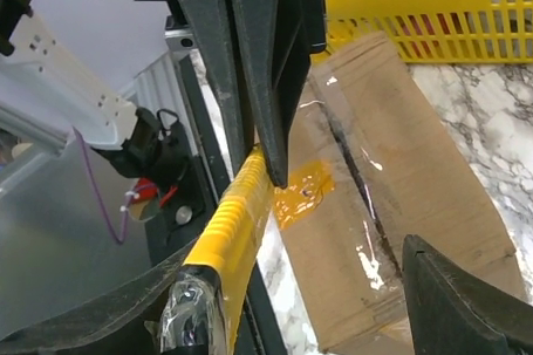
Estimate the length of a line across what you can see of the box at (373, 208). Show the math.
Real size ≈ 15.2 cm
Edges: (292, 261), (460, 154)
Apparent size = sqrt((460 - 292)^2 + (261 - 154)^2) = 199 px
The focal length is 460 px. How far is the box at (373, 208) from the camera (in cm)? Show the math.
Depth = focal length * real size / apparent size = 460 * 15.2 / 199 = 35.1 cm
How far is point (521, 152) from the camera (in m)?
0.50
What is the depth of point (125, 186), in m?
0.79
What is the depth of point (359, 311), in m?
0.32
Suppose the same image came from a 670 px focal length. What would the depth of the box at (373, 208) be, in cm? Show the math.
Depth = focal length * real size / apparent size = 670 * 15.2 / 199 = 51.2 cm
